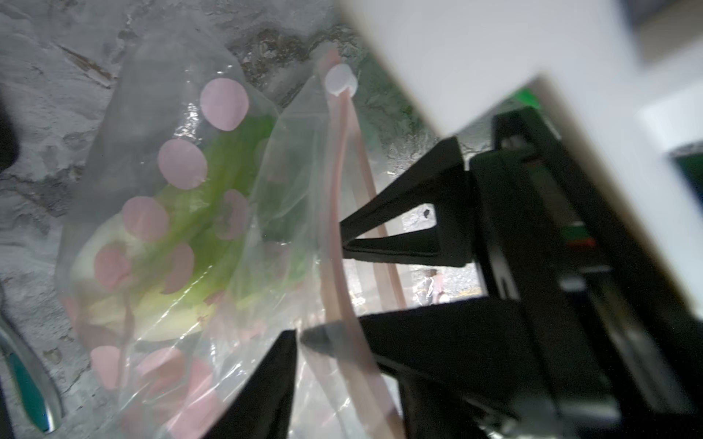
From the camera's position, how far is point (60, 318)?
8.68 inches

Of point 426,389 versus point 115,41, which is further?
point 115,41

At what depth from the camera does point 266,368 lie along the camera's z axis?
0.074m

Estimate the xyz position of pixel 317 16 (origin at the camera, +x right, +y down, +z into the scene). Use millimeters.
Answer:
(-28, -170, 234)

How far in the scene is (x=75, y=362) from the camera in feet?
0.732

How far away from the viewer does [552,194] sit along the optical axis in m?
0.074

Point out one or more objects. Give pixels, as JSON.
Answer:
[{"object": "white block", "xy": [475, 56]}, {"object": "bag", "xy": [182, 212]}]

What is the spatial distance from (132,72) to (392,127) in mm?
242

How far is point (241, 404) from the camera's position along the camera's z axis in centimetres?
6.2

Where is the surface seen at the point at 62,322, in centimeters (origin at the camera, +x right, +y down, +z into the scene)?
(-25.5, 9.7, 22.1)

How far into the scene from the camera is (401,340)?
7.3cm

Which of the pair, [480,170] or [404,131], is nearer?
[480,170]

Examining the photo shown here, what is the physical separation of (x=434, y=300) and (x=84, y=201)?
1.122 ft

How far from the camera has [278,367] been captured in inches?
2.96

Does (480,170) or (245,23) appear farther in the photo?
(245,23)

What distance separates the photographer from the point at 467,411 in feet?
0.202

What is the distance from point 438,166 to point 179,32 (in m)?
0.261

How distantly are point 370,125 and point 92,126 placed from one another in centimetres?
25.1
